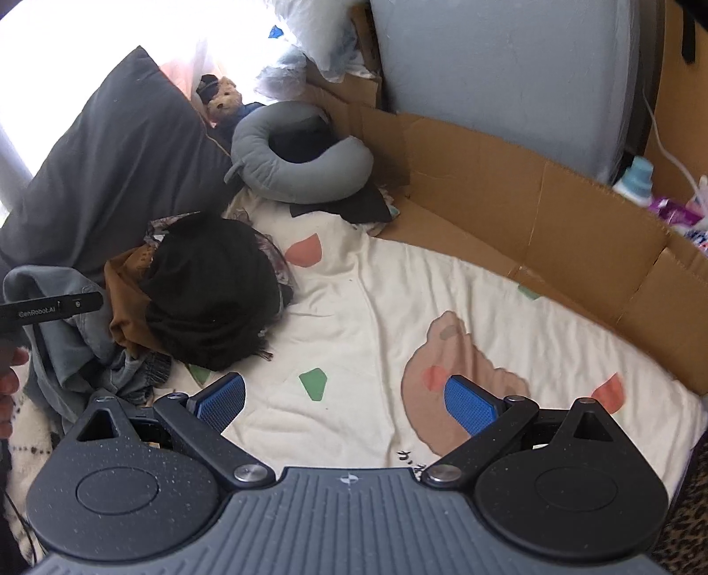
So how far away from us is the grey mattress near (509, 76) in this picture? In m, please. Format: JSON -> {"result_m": 0.36}
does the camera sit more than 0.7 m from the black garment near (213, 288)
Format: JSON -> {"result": false}
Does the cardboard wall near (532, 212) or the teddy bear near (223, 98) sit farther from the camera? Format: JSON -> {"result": "teddy bear"}
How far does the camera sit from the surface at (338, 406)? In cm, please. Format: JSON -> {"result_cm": 45}
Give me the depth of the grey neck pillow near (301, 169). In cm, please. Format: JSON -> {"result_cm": 59}
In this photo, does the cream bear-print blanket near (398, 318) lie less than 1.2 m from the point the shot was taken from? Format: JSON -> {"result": true}
